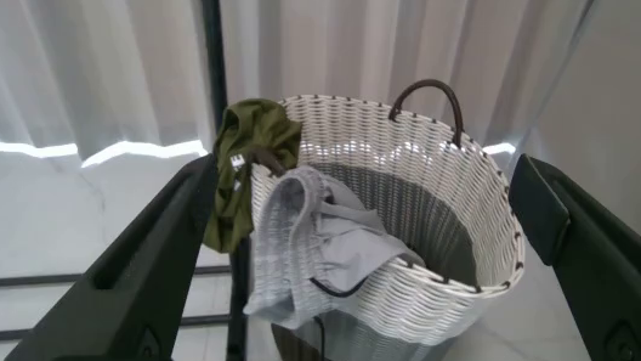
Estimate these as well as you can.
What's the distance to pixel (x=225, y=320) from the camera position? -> 86.0 centimetres
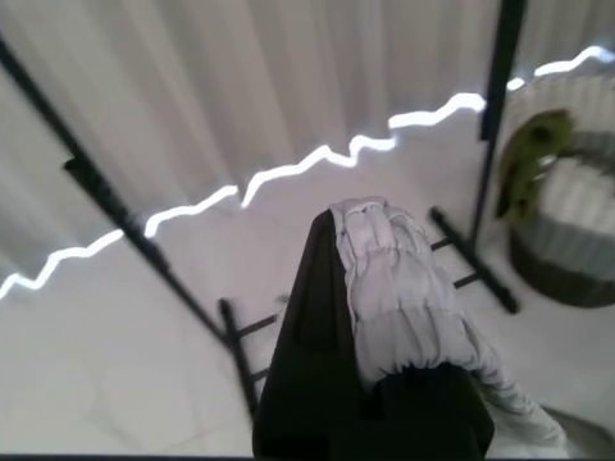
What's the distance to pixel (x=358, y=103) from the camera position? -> 147.1 centimetres
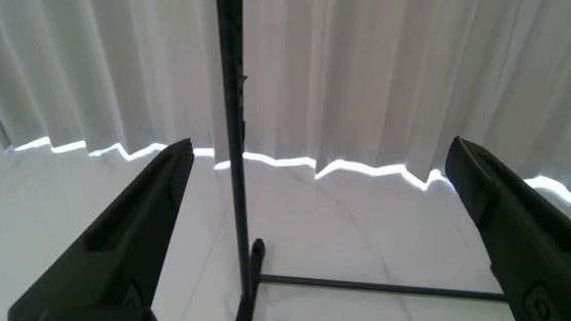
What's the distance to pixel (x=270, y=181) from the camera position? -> 129.4 centimetres
